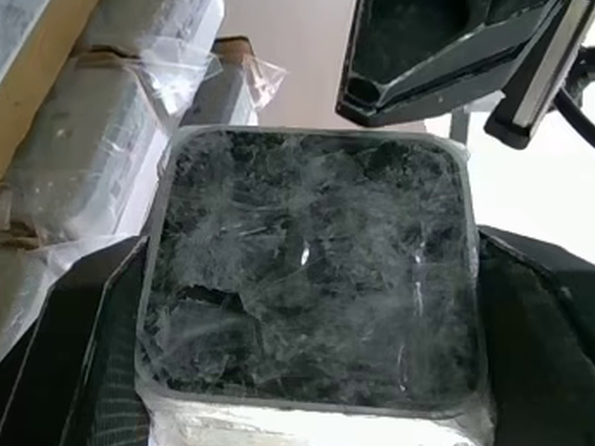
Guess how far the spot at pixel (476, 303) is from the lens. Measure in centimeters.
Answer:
9 centimeters
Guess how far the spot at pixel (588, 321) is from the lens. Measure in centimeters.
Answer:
7 centimeters
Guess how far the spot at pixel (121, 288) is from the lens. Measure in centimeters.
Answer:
8 centimeters
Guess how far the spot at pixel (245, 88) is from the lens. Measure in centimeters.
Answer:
19 centimeters
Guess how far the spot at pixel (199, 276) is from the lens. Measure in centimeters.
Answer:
9 centimeters
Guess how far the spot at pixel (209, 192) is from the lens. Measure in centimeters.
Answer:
10 centimeters
